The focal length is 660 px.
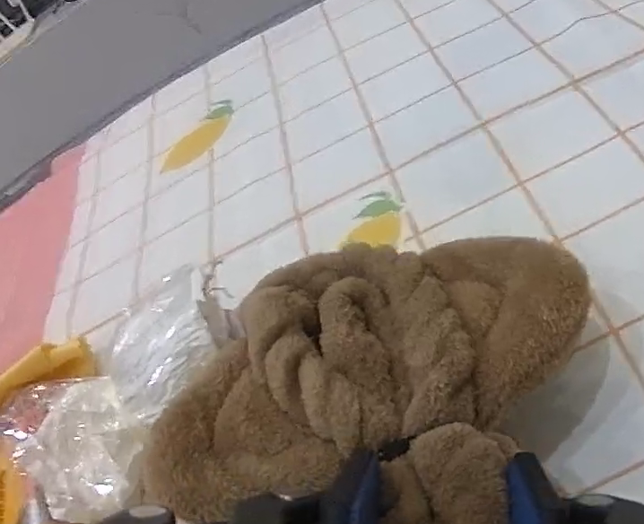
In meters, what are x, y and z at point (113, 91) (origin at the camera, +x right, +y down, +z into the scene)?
(-0.553, -0.440, 1.665)

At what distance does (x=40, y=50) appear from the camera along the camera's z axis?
155.2cm

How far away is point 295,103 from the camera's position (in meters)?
0.400

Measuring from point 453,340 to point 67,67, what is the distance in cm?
166.2

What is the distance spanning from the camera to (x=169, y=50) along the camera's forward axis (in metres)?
1.619

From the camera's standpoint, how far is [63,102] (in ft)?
5.437

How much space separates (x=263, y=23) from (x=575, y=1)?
1371 millimetres

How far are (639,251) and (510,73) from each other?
0.459ft

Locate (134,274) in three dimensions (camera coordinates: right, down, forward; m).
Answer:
(-0.104, 0.005, 0.363)

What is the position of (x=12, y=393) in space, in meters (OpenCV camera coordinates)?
(-0.150, 0.059, 0.294)

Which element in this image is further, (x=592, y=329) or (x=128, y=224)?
(x=128, y=224)

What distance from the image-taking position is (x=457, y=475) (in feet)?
0.418

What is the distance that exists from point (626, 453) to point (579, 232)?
0.093m

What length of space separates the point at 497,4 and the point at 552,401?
0.874 feet

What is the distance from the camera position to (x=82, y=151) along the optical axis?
0.514m

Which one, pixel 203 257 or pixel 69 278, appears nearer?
pixel 203 257

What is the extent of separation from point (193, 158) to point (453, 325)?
273mm

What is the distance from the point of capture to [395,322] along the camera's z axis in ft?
0.634

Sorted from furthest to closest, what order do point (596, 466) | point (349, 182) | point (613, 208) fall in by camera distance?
point (349, 182) > point (613, 208) > point (596, 466)

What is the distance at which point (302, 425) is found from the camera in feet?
0.598

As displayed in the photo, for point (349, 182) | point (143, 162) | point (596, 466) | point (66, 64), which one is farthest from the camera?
point (66, 64)

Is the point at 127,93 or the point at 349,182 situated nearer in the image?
the point at 349,182

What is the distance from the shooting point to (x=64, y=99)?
1649 millimetres
